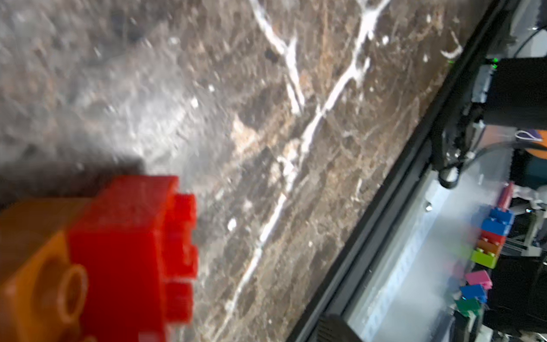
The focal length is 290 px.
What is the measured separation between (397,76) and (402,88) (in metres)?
0.01

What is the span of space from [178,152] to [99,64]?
0.04m

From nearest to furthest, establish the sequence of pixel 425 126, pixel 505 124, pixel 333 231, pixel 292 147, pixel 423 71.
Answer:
pixel 292 147, pixel 333 231, pixel 423 71, pixel 425 126, pixel 505 124

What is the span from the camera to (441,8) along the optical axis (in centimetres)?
25.2

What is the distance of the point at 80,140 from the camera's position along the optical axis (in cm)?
7.1

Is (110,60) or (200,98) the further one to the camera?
(200,98)

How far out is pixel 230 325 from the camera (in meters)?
0.14

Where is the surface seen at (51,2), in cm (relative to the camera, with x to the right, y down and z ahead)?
(-5.3, -3.8, 6.0)

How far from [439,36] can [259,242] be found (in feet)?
0.74

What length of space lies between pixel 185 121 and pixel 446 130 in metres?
0.27

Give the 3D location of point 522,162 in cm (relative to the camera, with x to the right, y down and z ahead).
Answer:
(52.8, -1.9, 75.7)

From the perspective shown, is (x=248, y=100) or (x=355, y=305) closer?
(x=248, y=100)

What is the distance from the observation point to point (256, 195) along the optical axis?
0.441 feet

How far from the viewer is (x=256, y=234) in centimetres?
14.0

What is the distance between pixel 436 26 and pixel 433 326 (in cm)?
45.2

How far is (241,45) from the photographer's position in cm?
10.8

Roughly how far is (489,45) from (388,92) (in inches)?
7.41

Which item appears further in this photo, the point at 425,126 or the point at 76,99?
the point at 425,126

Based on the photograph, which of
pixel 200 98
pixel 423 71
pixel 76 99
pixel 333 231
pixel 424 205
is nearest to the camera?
pixel 76 99

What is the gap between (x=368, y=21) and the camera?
0.17m

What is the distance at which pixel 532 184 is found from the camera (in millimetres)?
764

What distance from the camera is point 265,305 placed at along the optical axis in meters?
0.16

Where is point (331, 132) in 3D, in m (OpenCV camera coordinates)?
(0.031, -0.020, 0.172)
